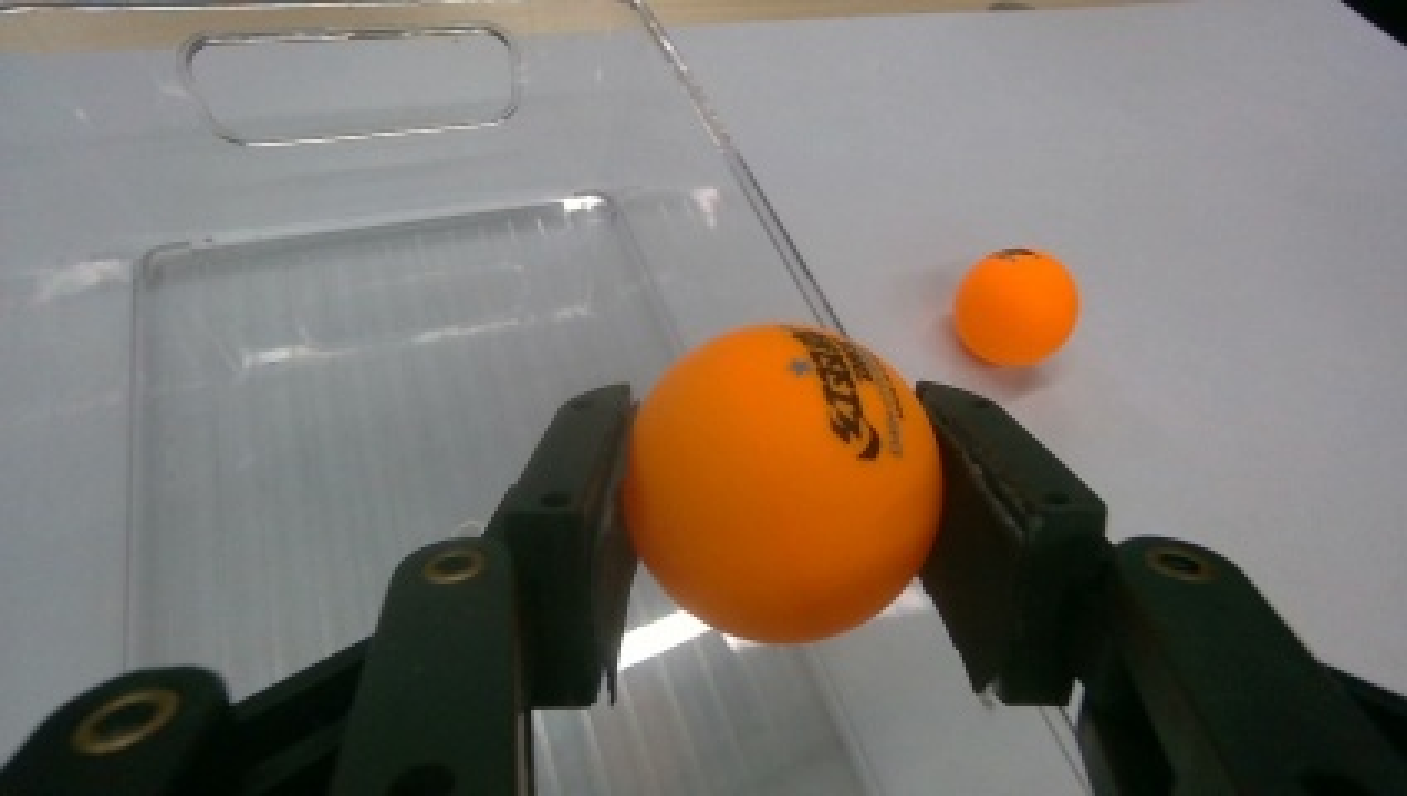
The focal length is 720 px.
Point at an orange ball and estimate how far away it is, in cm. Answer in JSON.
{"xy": [784, 472], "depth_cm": 6.7}
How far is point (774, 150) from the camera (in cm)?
30.5
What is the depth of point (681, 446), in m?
0.07
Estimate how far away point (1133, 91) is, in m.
0.39
